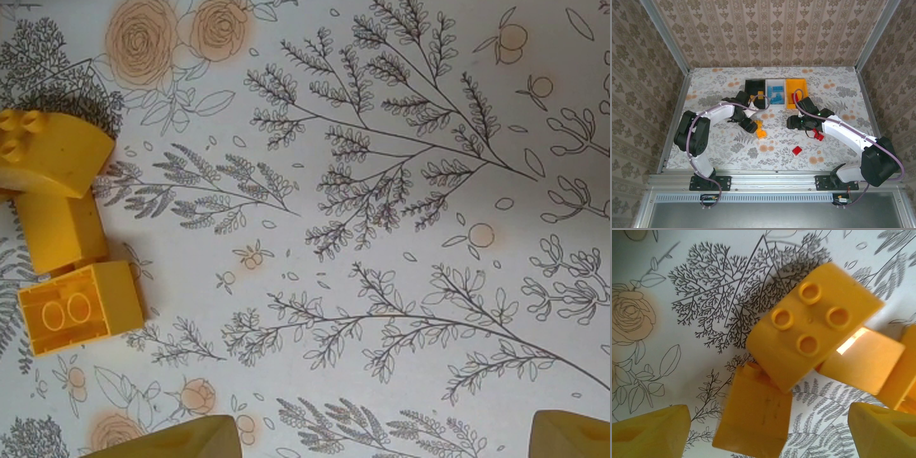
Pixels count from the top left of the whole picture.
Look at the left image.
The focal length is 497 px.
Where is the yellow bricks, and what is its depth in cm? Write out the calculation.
Position in the image: (81, 310)
Edges: (25, 321), (139, 290)
Apparent size = sqrt((139 - 25)**2 + (321 - 290)**2) = 118 px
Real size ~ 5.3 cm
Distance from the camera = focal length * real size / apparent size = 497 * 5.3 / 118 = 22.3 cm
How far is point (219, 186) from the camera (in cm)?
21.2
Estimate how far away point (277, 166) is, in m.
0.20
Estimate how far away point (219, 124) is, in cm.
21.0
